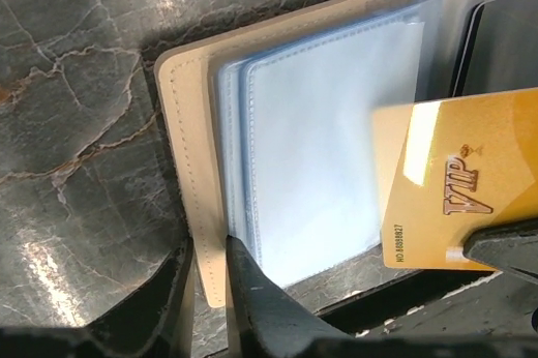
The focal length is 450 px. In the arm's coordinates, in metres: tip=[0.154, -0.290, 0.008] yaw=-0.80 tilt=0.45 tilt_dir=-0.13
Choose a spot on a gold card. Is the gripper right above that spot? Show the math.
Gold card: at (484, 177)
Spot straight below the gripper: (208, 247)
Error right in the picture: about 0.087 m
Error up in the picture: about 0.022 m
Picture right, in the arm's axes = (cos(yaw), sin(yaw)) = (cos(-0.80), sin(-0.80)) = (0.697, -0.717)
Picture up, in the arm's axes = (-sin(yaw), cos(yaw)) = (0.717, 0.697)
Move = error right * picture right + error up * picture up = 0.087 * (0.697, -0.717) + 0.022 * (0.717, 0.697) = (0.076, -0.047) m
New position = tip + move = (0.154, -0.290) + (0.076, -0.047) = (0.230, -0.337) m
Length of the move = sqrt(0.076^2 + (-0.047)^2) = 0.089 m
Lined up (within 0.02 m)? 0.089 >= 0.02, so no
